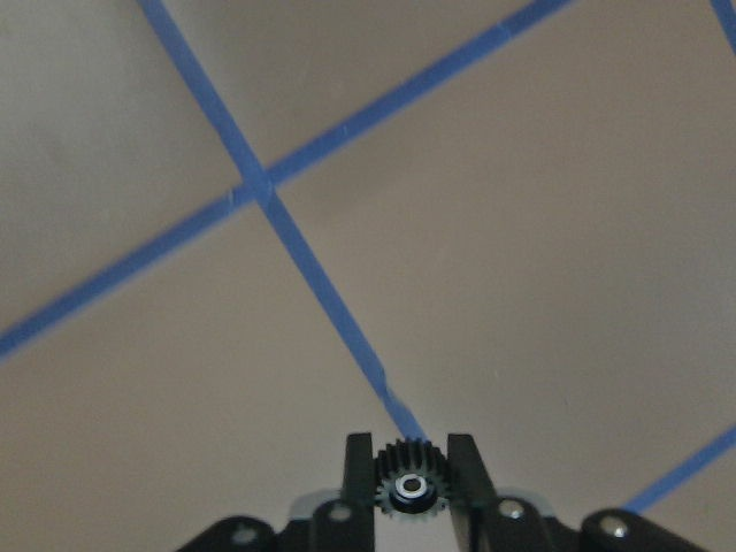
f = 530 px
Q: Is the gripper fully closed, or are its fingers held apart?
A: Partly open, closed around an object
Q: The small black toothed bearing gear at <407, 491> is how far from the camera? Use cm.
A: 14.7
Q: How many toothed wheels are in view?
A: One
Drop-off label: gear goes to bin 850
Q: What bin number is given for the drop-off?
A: The drop-off is bin 850.
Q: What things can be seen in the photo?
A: Gripper, black gear, blue tape, plain surface
